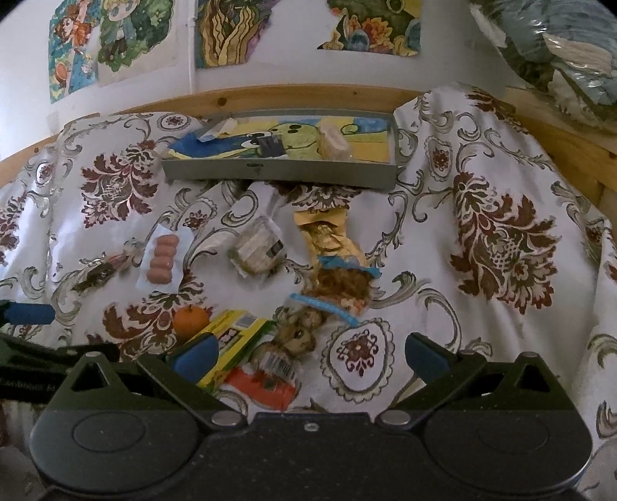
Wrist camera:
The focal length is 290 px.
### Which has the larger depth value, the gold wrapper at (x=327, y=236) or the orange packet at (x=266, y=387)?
the gold wrapper

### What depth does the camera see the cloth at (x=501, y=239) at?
9.8 inches

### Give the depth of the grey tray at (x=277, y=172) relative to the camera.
14.2 inches

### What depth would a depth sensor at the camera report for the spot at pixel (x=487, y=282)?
8.8 inches

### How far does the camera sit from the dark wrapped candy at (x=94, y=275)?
11.4 inches

